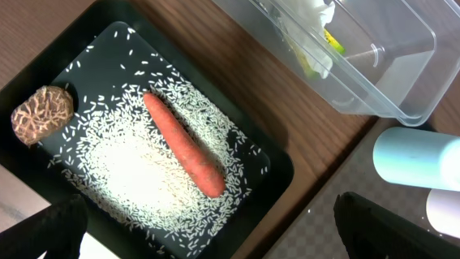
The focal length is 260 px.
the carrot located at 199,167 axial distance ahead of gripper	0.15 meters
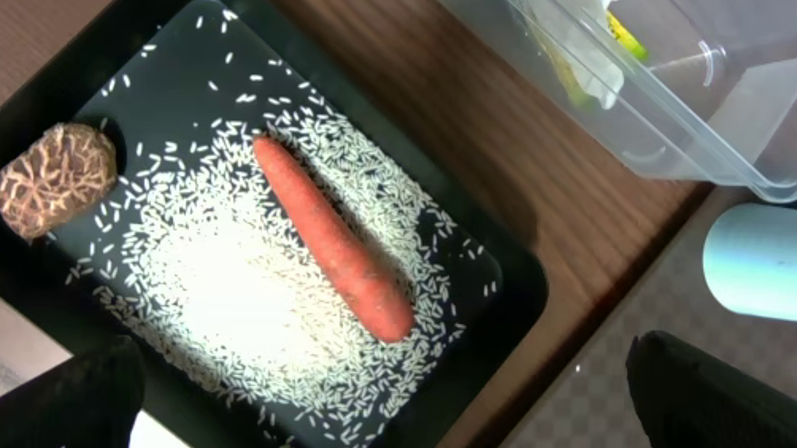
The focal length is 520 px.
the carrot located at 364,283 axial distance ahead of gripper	0.15 meters
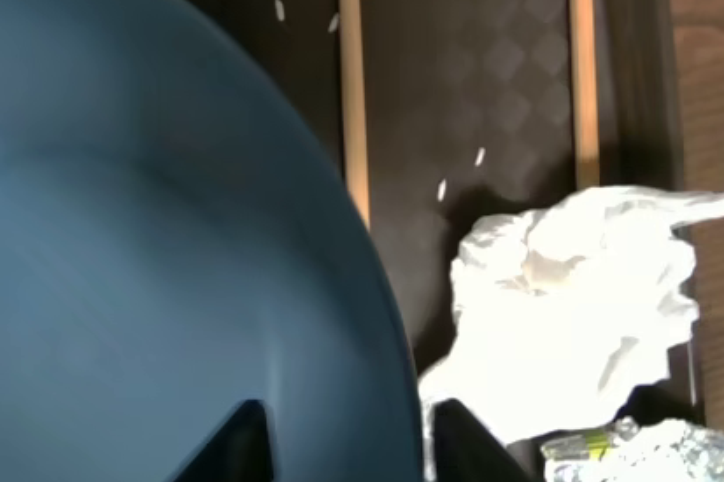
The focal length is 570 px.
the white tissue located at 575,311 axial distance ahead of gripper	0.08 meters
